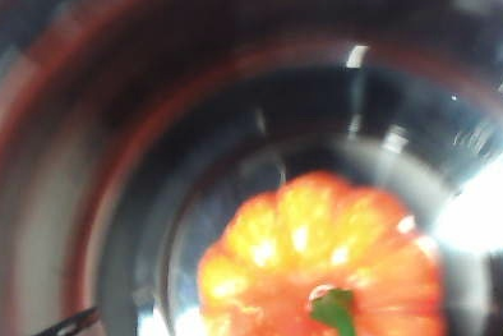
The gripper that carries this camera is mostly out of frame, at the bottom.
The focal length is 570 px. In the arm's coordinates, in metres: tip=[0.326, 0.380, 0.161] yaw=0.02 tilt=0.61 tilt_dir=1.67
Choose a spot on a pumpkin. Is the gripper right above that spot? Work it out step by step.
Pumpkin: pixel (318, 299)
Spot straight below the gripper: (310, 329)
Offset right in the image ~ 0.002 m
Offset up in the image ~ 0.008 m
Image right, in the arm's axes = (cos(yaw), sin(yaw)) = (cos(0.02), sin(0.02)) = (1.000, 0.020)
Image up, in the arm's axes = (-sin(yaw), cos(yaw)) = (-0.020, 1.000)
Move = offset right * image right + offset up * image up = 0.002 * (1.000, 0.020) + 0.008 * (-0.020, 1.000) = (0.002, 0.008) m
Target = tip + move = (0.326, 0.380) + (0.002, 0.008) = (0.328, 0.388) m
Distance to move = sqrt(0.002**2 + 0.008**2) = 0.008 m
Lined up (within 0.02 m)? 0.008 < 0.02, so yes
